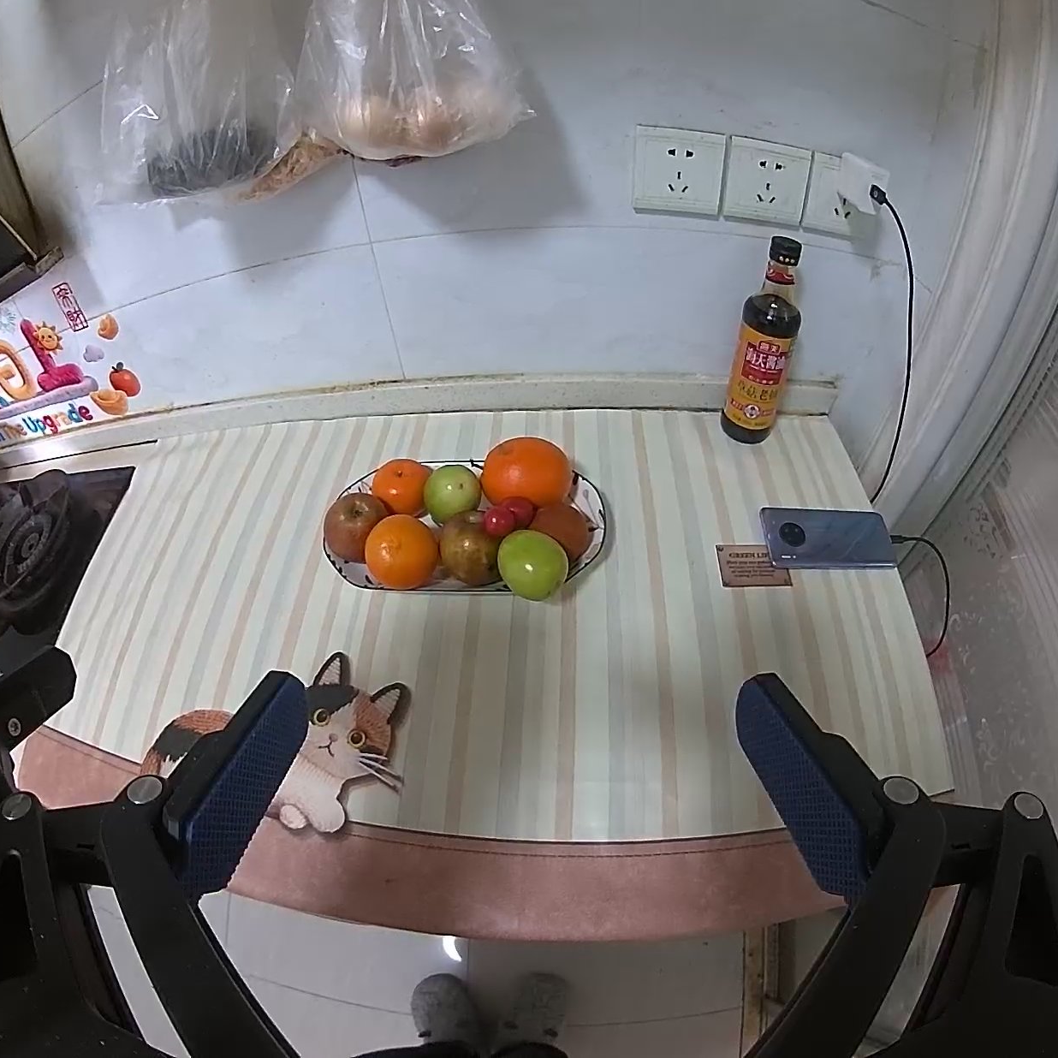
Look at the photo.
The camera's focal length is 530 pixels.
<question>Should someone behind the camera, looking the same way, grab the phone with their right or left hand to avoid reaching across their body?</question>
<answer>right</answer>
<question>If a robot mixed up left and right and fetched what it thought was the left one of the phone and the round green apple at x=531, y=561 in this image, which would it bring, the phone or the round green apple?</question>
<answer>the phone</answer>
